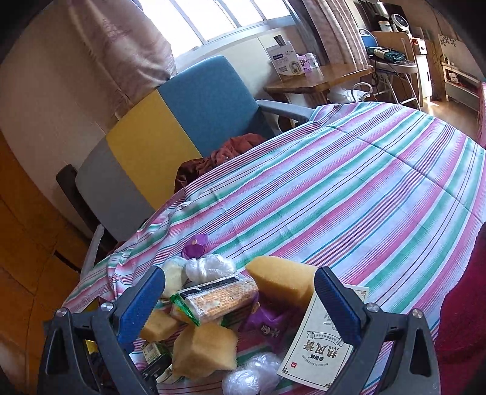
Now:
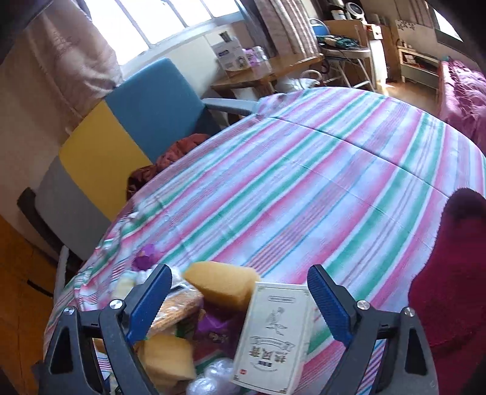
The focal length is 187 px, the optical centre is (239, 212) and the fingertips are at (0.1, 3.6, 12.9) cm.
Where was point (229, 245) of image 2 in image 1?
[286, 244]
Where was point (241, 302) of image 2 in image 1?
[302, 297]
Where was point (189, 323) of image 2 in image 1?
[237, 315]
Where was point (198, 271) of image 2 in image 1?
[261, 264]
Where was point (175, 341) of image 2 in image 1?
[221, 331]
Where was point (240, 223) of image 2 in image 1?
[298, 225]
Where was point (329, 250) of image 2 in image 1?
[379, 260]
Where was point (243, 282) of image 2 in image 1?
[306, 278]
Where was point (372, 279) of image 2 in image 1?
[413, 292]
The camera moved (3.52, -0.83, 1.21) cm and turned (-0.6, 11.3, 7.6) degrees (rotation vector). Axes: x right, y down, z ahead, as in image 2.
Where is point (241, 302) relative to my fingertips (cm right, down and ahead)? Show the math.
Same point in image 1: (302, 297)
Lens distortion: too large to triangulate
Depth ≈ 15.6 cm
Right of the camera ≈ 0.3 cm
Down from the camera ≈ 8.1 cm
From the fingertips = (right, down, depth) − fingertips = (0.3, 8.1, 15.6) − (0.1, 3.6, 12.9) = (0.2, 4.5, 2.7) cm
Between the fingers? no
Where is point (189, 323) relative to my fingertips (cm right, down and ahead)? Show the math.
Same point in image 1: (237, 315)
Lens distortion: too large to triangulate
Depth ≈ 20.1 cm
Right of the camera ≈ -6.3 cm
Down from the camera ≈ 14.1 cm
From the fingertips = (right, down, depth) − fingertips = (-6.3, 14.1, 20.1) − (0.1, 3.6, 12.9) = (-6.4, 10.5, 7.2) cm
Between the fingers? no
